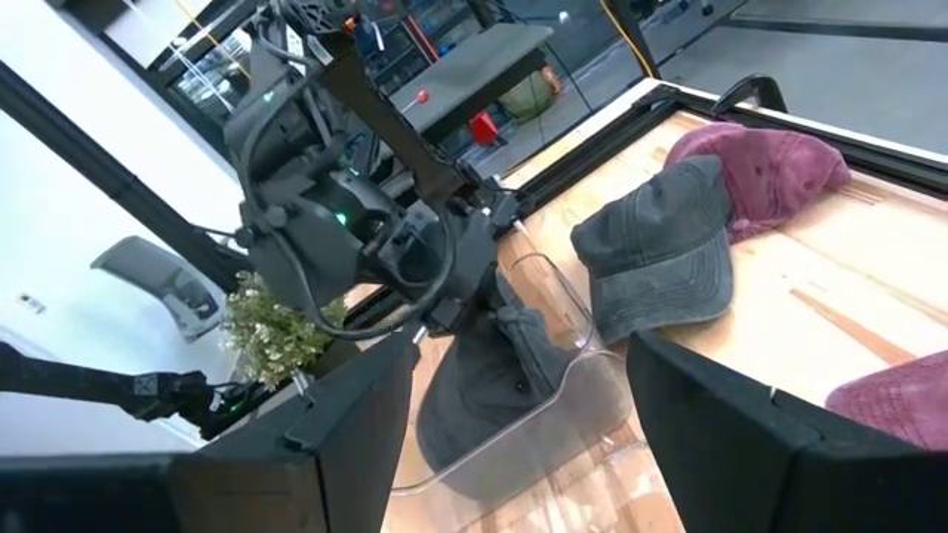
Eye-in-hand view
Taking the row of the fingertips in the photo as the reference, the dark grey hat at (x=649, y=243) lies above it.
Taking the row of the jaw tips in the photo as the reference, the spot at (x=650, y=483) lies below it.
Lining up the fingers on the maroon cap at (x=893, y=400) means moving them 23.7 centimetres right and 12.1 centimetres down.
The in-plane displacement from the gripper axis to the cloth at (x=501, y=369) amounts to 0.4 centimetres right and 16.6 centimetres down.
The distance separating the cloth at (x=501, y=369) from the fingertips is 30.1 centimetres.
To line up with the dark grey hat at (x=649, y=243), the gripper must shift right.
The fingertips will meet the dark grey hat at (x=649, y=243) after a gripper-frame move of 15.2 centimetres right, 8.9 centimetres down and 35.6 centimetres forward.
